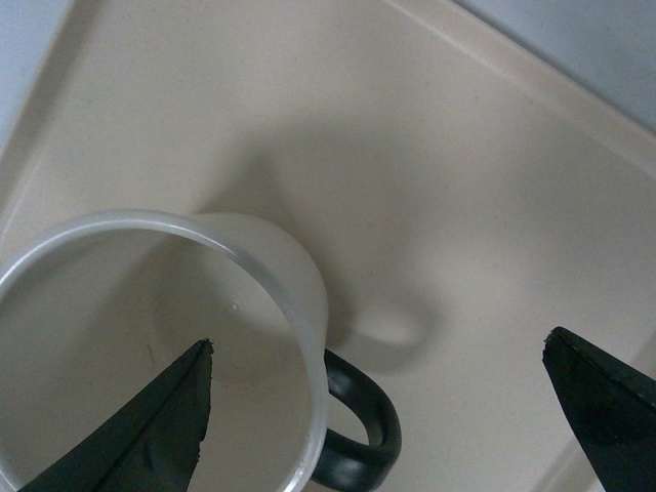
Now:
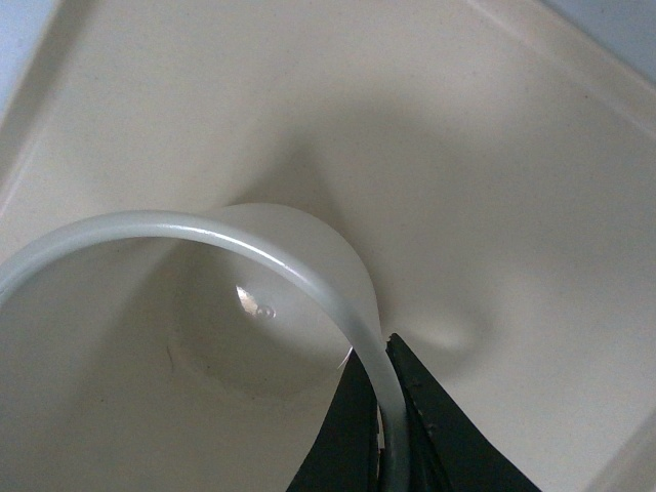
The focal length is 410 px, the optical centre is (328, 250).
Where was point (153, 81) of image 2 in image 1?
[142, 104]
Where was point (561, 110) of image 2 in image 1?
[510, 117]
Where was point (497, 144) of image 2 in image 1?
[454, 150]
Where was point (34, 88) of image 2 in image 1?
[37, 114]
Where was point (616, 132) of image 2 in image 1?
[561, 136]
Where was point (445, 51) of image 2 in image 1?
[402, 68]
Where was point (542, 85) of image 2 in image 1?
[492, 96]
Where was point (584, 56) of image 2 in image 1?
[527, 69]
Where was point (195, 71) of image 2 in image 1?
[179, 94]
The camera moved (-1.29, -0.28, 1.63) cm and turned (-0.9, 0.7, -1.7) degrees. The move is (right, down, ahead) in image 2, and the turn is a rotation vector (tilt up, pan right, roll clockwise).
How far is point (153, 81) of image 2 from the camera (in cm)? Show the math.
In image 1: (142, 104)
Lens distortion: small
Corrected for the turn = (142, 104) rotated by (0.9, -0.7, 1.7) degrees = (139, 90)
Parallax in x = 139 - 153 = -14 px
Pixels from centre = 139 - 328 = -189 px
Depth = (focal length * move right - pixels from centre * move ahead) / parallax = (410 * (-1.29) - (-189) * 1.63) / (-14) = (-528.9 - (-308.07)) / (-14) = -220.83 / (-14) = 15.8 cm
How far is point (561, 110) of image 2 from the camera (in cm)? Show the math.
In image 1: (510, 117)
Lens distortion: small
Corrected for the turn = (510, 117) rotated by (0.9, -0.7, 1.7) degrees = (509, 116)
Parallax in x = 509 - 561 = -52 px
Pixels from centre = 509 - 328 = 181 px
Depth = (focal length * move right - pixels from centre * move ahead) / parallax = (410 * (-1.29) - 181 * 1.63) / (-52) = (-528.9 - 295.03) / (-52) = -823.93 / (-52) = 15.8 cm
